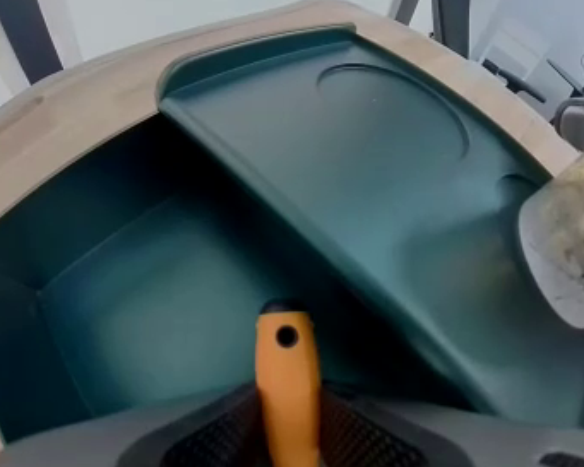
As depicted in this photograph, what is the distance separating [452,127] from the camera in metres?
0.114

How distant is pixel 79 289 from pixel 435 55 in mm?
558

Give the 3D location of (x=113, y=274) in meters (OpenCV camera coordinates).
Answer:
(-0.093, 0.020, 0.117)

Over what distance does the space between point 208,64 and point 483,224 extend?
5.12 inches

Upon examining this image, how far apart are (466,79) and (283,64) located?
0.399 m

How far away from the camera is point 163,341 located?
0.106 meters

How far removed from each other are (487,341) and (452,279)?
0.072 ft

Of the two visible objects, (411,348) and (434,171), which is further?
(434,171)

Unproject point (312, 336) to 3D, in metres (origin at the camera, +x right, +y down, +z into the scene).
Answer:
(0.008, 0.040, 0.095)

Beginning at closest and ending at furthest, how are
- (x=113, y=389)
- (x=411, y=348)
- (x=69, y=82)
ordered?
1. (x=411, y=348)
2. (x=113, y=389)
3. (x=69, y=82)

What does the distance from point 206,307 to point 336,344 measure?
0.213 ft

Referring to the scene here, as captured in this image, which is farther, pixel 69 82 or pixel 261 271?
pixel 69 82

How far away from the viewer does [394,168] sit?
0.093 m

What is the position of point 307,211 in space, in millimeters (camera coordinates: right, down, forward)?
(5, -7, 78)

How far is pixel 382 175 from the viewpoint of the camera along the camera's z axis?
0.090m

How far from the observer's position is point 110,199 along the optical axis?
0.371 ft

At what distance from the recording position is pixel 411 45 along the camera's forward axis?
37.6 cm

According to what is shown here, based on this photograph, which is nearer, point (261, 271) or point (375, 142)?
point (375, 142)

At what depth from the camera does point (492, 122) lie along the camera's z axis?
0.116m

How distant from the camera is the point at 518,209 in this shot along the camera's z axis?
93mm

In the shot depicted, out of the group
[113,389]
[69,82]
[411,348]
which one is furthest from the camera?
[69,82]

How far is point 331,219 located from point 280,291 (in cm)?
6.0

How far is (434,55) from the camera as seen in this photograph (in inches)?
14.67
